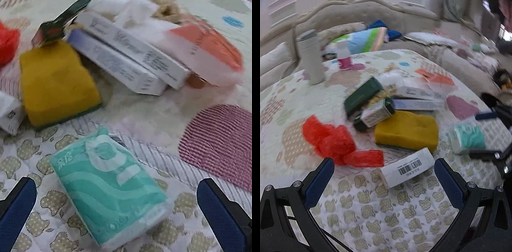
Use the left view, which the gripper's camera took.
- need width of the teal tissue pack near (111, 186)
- About 4.8cm.
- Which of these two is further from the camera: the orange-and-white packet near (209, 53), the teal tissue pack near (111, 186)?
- The orange-and-white packet is farther.
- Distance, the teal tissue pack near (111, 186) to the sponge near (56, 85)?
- ~9.8cm
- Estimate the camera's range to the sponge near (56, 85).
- That's 16.3cm.
